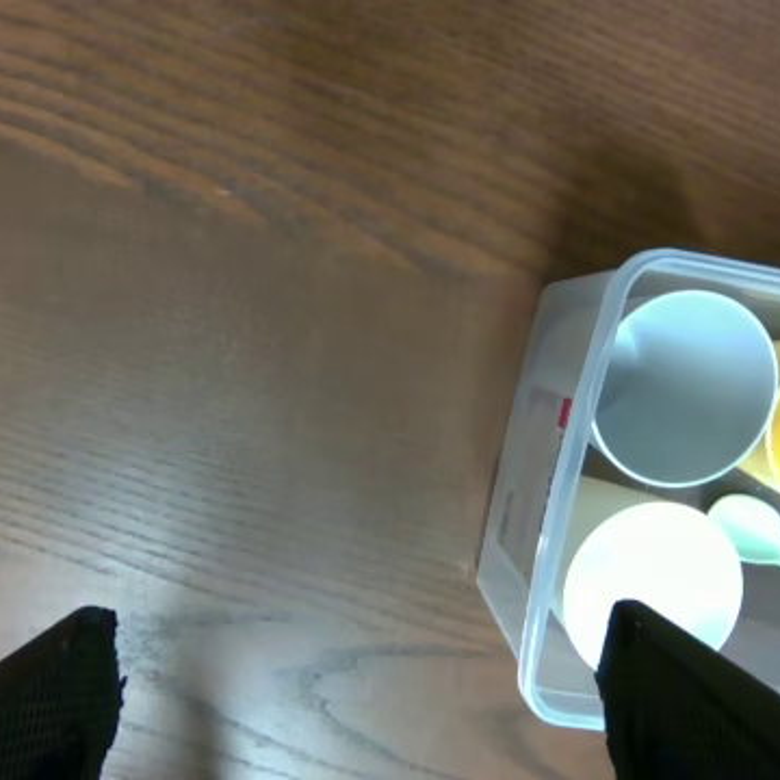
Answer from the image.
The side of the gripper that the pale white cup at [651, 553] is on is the right.
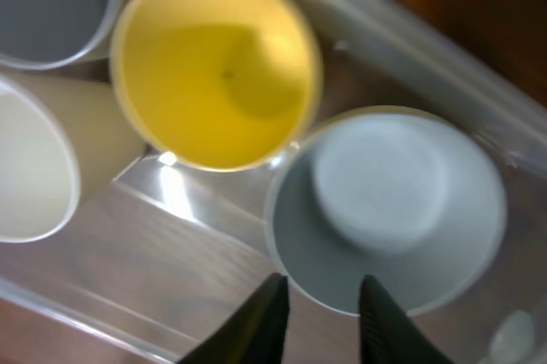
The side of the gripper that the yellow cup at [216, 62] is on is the left.
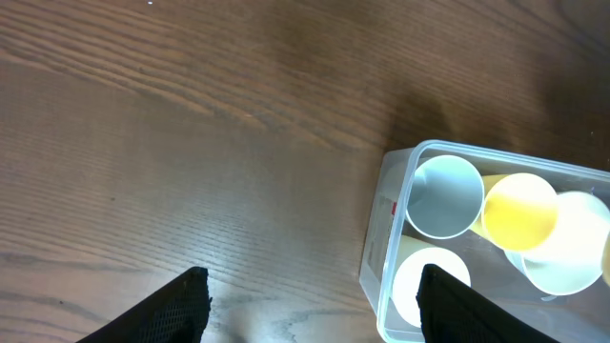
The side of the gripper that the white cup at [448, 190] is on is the right.
